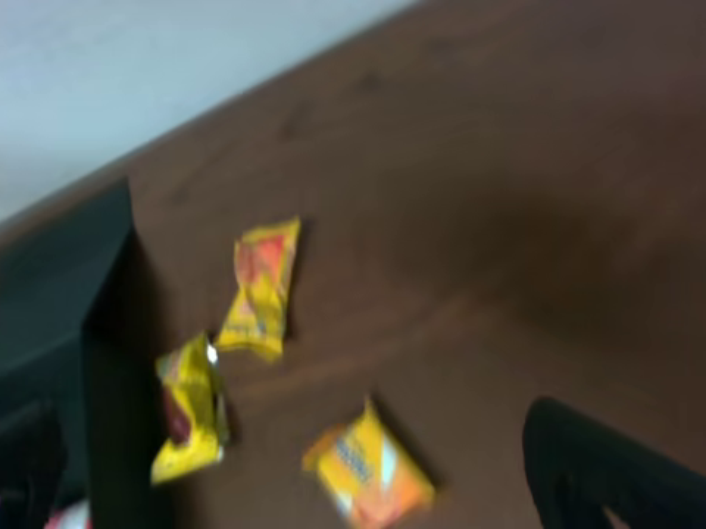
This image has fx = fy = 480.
Q: Hey, is the hand aimed at the yellow Le-mond packet at (x=265, y=249) to within about 30mm?
A: no
Q: The yellow snack at (x=380, y=487) — how far ahead of the fingertips along the approach axis? Tell me briefly.
A: I'd say 127mm.
Q: Along the gripper's pointing direction, how far is the fingertip plane from the yellow Le-mond packet at (x=265, y=249)? Tell me briefly.
A: 278mm along the approach axis.
Q: In the wrist camera's image, what's the vertical gap between the yellow snack at (x=380, y=487) and the gripper's pointing direction? Tell me briefly.
A: 164mm down relative to the gripper axis.
Q: Quick one: is the yellow snack at (x=380, y=487) leftward of the tool tip?
A: no
